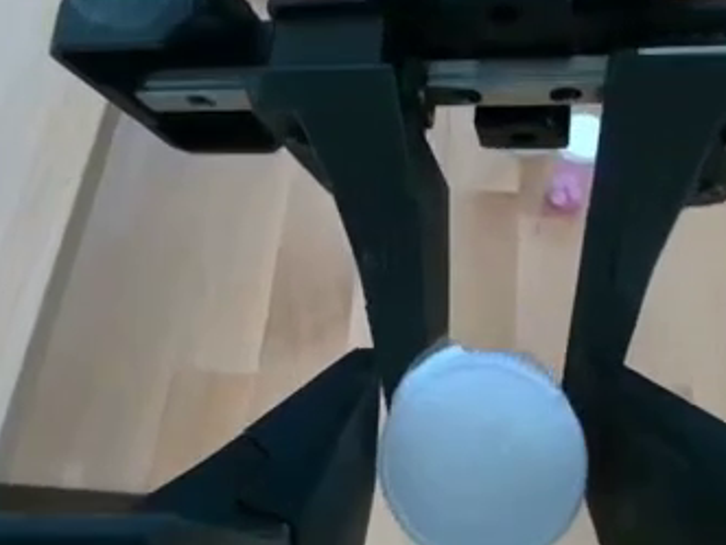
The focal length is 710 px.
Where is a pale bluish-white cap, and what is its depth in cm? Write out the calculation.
Location: (484, 456)
Endpoints: (382, 444), (585, 472)
Size in pixels = sqrt((585 - 382)^2 + (472 - 444)^2) = 205 px
True size: about 2.5 cm
Distance = focal length * true size / size in pixels = 710 * 2.5 / 205 = 8.7 cm
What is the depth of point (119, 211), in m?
0.434
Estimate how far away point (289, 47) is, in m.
0.131
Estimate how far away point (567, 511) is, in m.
0.084
